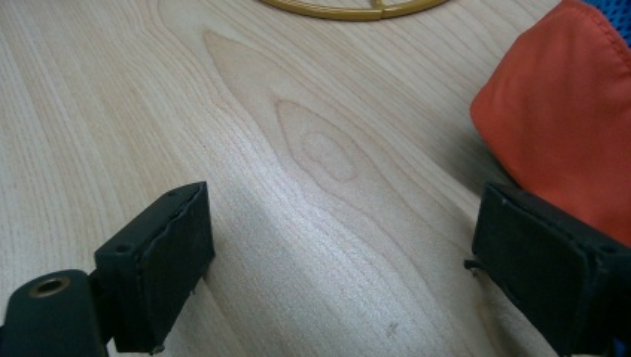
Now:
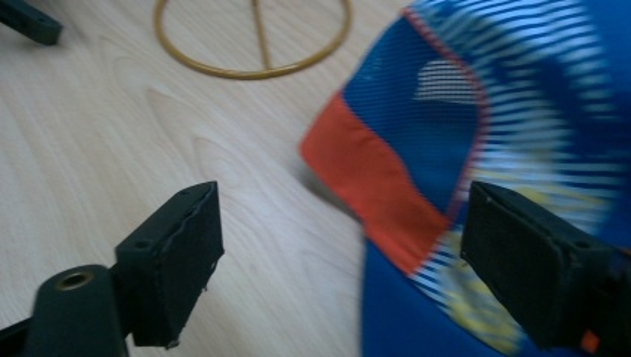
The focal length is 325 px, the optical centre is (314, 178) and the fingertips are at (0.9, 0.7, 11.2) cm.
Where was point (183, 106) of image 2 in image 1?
[257, 54]
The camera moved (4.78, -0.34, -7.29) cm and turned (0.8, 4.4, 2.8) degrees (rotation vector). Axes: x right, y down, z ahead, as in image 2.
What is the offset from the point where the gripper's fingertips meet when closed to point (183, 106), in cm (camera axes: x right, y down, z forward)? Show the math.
Same point in image 1: (257, 54)
Lens distortion: small
With the camera's turn undone = (257, 54) rotated by (-0.8, -4.4, -2.8) degrees = (225, 61)
Shift in y = 61 - 106 = -45 px
Pixels from centre = 61 - 178 = -117 px
Depth = (focal length * move down - pixels from centre * move ahead) / shift = (325 * (-0.34) - (-117) * (-7.29)) / (-45) = (-110.5 - 852.93) / (-45) = -963.43 / (-45) = 21.4 cm
Right of the camera = (x - centre x) * depth / focal length = (183 - 314) * 21.4 / 325 = -8.6 cm
Down from the camera = (y - centre y) * depth / focal length = (106 - 178) * 21.4 / 325 = -4.7 cm
Offset = (right, down, depth) - fingertips = (-8.6, -4.7, 21.4) - (0.9, 0.7, 11.2) = (-9.5, -5.4, 10.2) cm
If I closed now, would that point be between the fingertips? no
